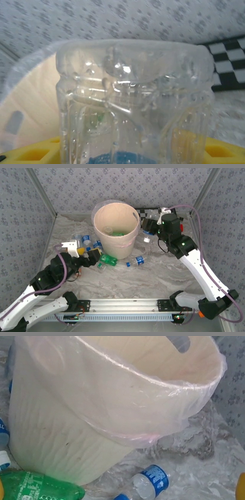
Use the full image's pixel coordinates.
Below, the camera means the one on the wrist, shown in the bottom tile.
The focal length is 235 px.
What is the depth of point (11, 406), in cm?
35.9
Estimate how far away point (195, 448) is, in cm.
64.1
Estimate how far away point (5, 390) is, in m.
0.48
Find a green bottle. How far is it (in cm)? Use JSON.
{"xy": [40, 494], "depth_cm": 33.0}
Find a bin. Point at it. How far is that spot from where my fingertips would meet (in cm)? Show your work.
Where the fingertips would meet: at (118, 487), depth ~ 9.3 cm
Bin: at (118, 375), depth ~ 19.5 cm
Ahead = object depth - fingertip depth = 19.5 - 9.3 = 10.2 cm
Right of the fingertips ~ 0.1 cm
Down from the fingertips ~ -5.5 cm
Distance = sqrt(ahead**2 + right**2 + down**2) = sqrt(10.2**2 + 0.1**2 + (-5.5)**2) = 11.6 cm
